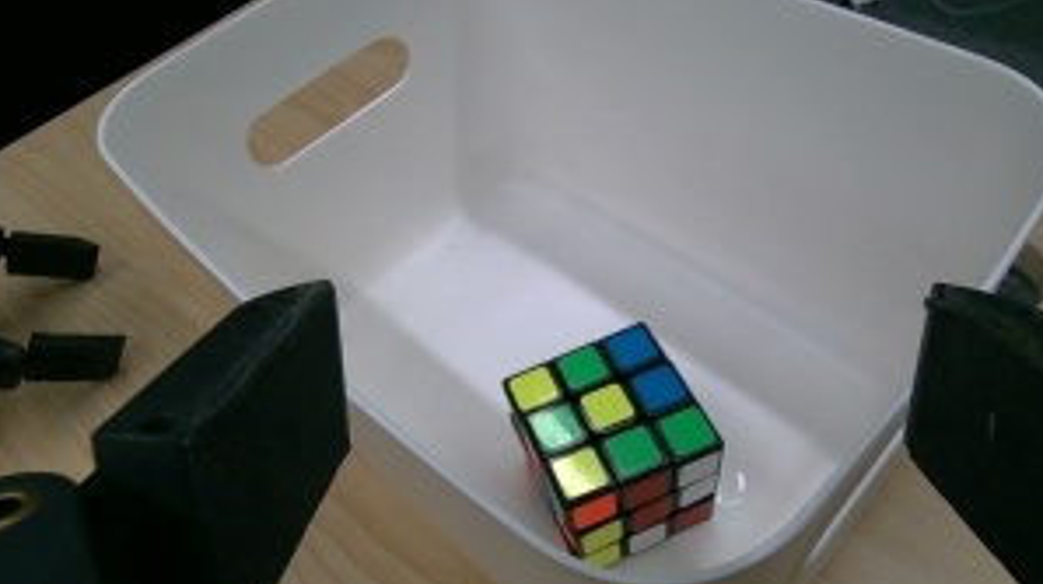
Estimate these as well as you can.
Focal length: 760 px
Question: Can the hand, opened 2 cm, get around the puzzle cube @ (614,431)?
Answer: no

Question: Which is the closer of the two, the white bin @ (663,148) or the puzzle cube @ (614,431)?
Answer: the puzzle cube

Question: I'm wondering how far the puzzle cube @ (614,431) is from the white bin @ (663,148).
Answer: 13.6 cm

